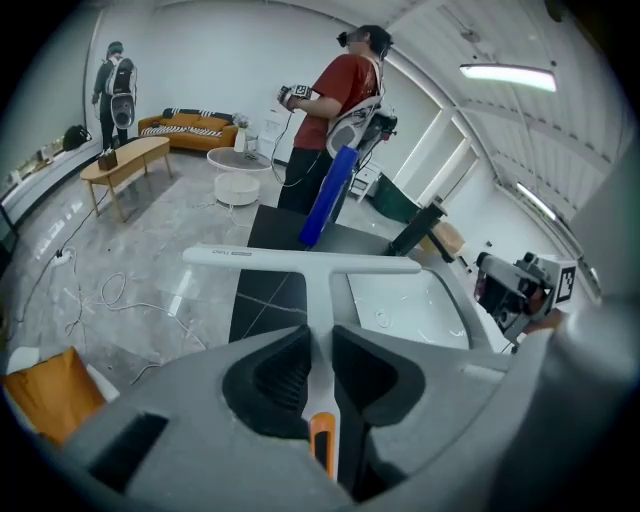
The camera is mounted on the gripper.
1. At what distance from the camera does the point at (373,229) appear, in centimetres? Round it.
The point at (373,229) has a depth from the camera of 239 centimetres.
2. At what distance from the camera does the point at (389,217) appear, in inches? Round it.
Seen from the camera, the point at (389,217) lies at a depth of 119 inches.
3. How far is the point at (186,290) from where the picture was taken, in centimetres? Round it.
Along the camera's viewing axis, the point at (186,290) is 76 centimetres out.
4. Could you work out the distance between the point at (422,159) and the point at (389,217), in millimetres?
The point at (422,159) and the point at (389,217) are 1667 millimetres apart.
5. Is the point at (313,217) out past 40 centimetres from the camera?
No.
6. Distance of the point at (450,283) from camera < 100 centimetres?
Yes.
